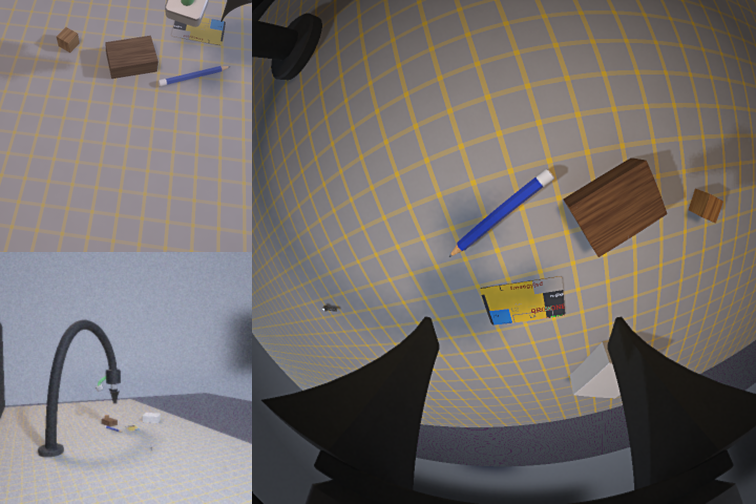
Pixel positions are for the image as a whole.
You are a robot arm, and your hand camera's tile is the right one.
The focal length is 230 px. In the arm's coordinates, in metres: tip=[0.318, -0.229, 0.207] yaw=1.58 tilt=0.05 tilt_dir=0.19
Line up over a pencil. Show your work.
Pencil: at (503, 210)
Spot straight below the gripper: (522, 223)
Error right in the picture ≈ -0.016 m
Error up in the picture ≈ 0.015 m
Picture right, in the arm's axes = (cos(yaw), sin(yaw)) = (cos(1.58), sin(1.58)) = (-0.009, 1.000)
Picture up, in the arm's axes = (-sin(yaw), cos(yaw)) = (-1.000, -0.009)
Move = error right * picture right + error up * picture up = -0.016 * (-0.009, 1.000) + 0.015 * (-1.000, -0.009) = (-0.015, -0.016) m
New position = tip + move = (0.318, -0.229) + (-0.015, -0.016) = (0.303, -0.245) m
Length of the move = sqrt((-0.015)^2 + (-0.016)^2) = 0.022 m
Lined up before the move (within 0.02 m)? 0.022 >= 0.02, so no
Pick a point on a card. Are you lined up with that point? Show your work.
Card: at (524, 300)
Spot straight below the gripper: (522, 223)
Error right in the picture ≈ 0.002 m
Error up in the picture ≈ -0.086 m
Picture right, in the arm's axes = (cos(yaw), sin(yaw)) = (cos(1.58), sin(1.58)) = (-0.009, 1.000)
Picture up, in the arm's axes = (-sin(yaw), cos(yaw)) = (-1.000, -0.009)
Move = error right * picture right + error up * picture up = 0.002 * (-0.009, 1.000) + (-0.086) * (-1.000, -0.009) = (0.086, 0.003) m
New position = tip + move = (0.318, -0.229) + (0.086, 0.003) = (0.404, -0.226) m
Length of the move = sqrt(0.086^2 + 0.003^2) = 0.086 m
Lined up (within 0.02 m)? 0.086 >= 0.02, so no
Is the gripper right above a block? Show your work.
Block: at (616, 205)
Spot straight below the gripper: (522, 223)
Error right in the picture ≈ 0.073 m
Error up in the picture ≈ 0.026 m
Picture right, in the arm's axes = (cos(yaw), sin(yaw)) = (cos(1.58), sin(1.58)) = (-0.009, 1.000)
Picture up, in the arm's axes = (-sin(yaw), cos(yaw)) = (-1.000, -0.009)
Move = error right * picture right + error up * picture up = 0.073 * (-0.009, 1.000) + 0.026 * (-1.000, -0.009) = (-0.027, 0.073) m
New position = tip + move = (0.318, -0.229) + (-0.027, 0.073) = (0.291, -0.156) m
Length of the move = sqrt((-0.027)^2 + 0.073^2) = 0.078 m
Lined up (within 0.02 m)? 0.078 >= 0.02, so no
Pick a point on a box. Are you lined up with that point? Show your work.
Box: at (596, 375)
Spot straight below the gripper: (522, 223)
Error right in the picture ≈ 0.093 m
Error up in the picture ≈ -0.186 m
Picture right, in the arm's axes = (cos(yaw), sin(yaw)) = (cos(1.58), sin(1.58)) = (-0.009, 1.000)
Picture up, in the arm's axes = (-sin(yaw), cos(yaw)) = (-1.000, -0.009)
Move = error right * picture right + error up * picture up = 0.093 * (-0.009, 1.000) + (-0.186) * (-1.000, -0.009) = (0.185, 0.095) m
New position = tip + move = (0.318, -0.229) + (0.185, 0.095) = (0.503, -0.134) m
Length of the move = sqrt(0.185^2 + 0.095^2) = 0.208 m
Lined up (within 0.02 m)? 0.208 >= 0.02, so no
